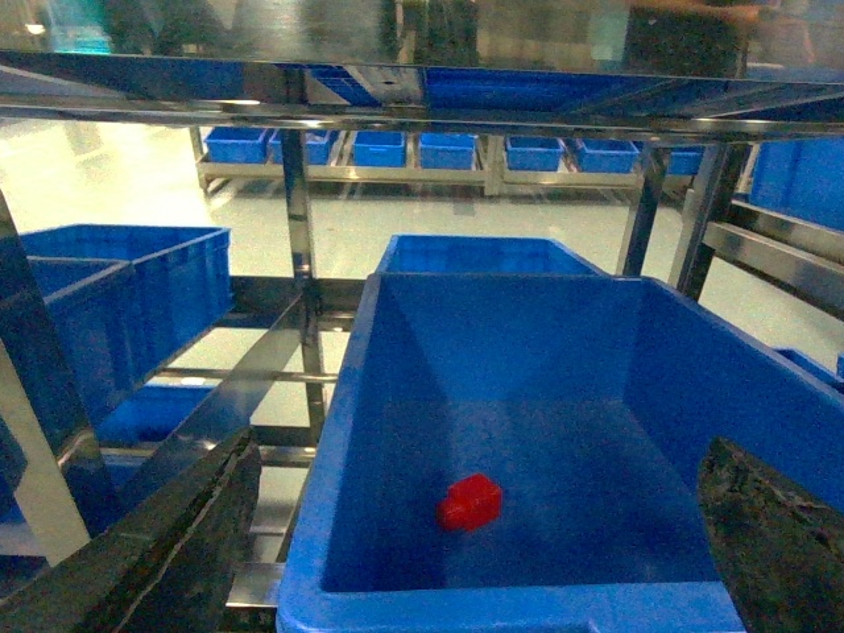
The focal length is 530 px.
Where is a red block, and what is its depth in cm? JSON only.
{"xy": [471, 500], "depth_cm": 46.1}
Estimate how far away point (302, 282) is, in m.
1.070
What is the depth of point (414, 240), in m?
1.060
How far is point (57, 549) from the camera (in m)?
0.370
